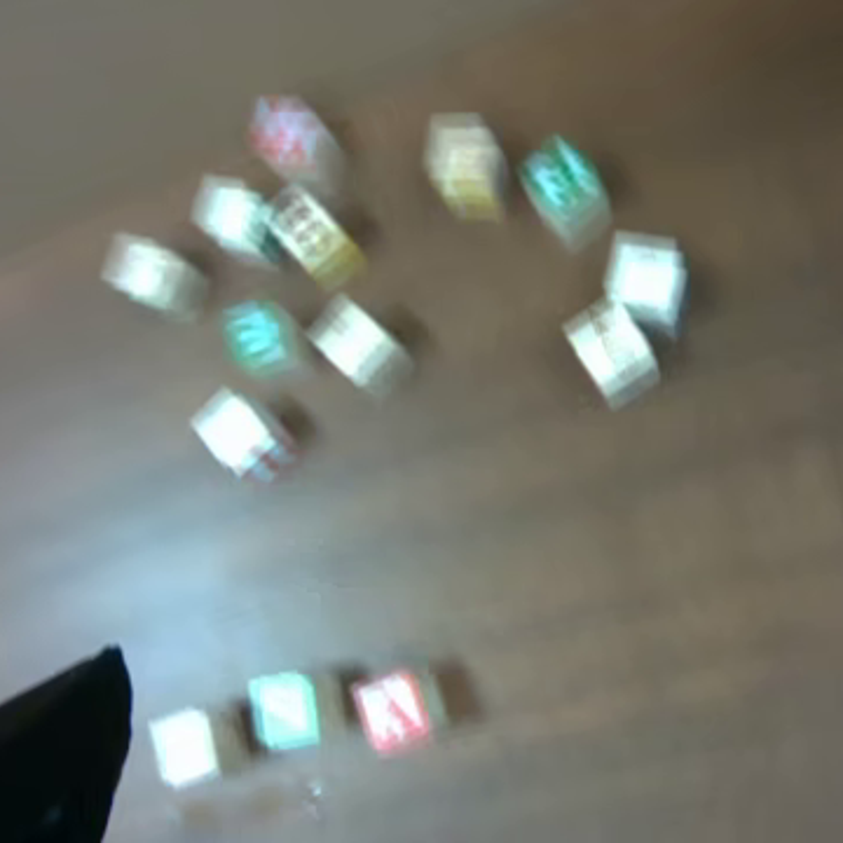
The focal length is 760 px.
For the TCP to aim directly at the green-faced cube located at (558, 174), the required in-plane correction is 0.03 m right and 0.02 m up.
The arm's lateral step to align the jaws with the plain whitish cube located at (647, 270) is 0.07 m right.
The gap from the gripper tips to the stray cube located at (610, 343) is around 0.29 m.
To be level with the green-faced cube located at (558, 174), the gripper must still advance 0.34 m.
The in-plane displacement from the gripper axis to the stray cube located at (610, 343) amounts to 0.05 m right and 0.05 m down.
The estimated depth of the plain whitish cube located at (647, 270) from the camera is 0.37 m.
